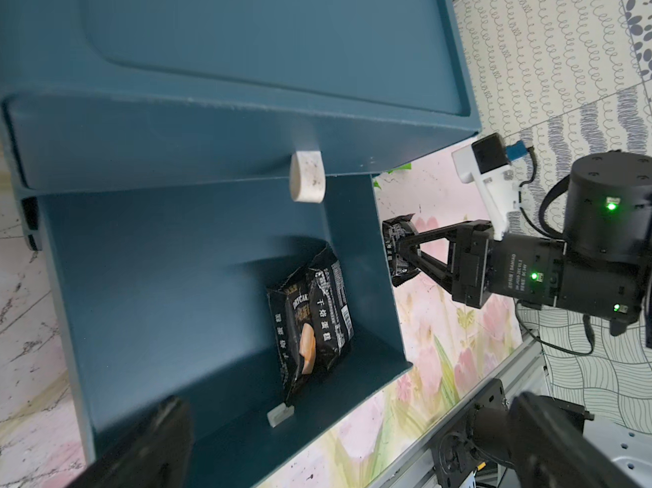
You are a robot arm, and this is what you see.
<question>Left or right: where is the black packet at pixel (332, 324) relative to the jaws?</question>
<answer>left</answer>
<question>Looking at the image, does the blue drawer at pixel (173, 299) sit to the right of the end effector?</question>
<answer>nope</answer>
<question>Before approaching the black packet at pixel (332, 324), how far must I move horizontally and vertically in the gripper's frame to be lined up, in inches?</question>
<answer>1 to the left; 3 down</answer>
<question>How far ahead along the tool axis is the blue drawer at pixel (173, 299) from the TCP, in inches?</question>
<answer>4</answer>
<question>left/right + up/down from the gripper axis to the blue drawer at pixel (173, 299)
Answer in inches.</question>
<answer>4 to the left; 2 down</answer>
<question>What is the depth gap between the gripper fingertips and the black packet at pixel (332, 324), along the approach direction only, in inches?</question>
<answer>5</answer>
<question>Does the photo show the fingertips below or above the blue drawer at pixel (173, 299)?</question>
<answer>below</answer>
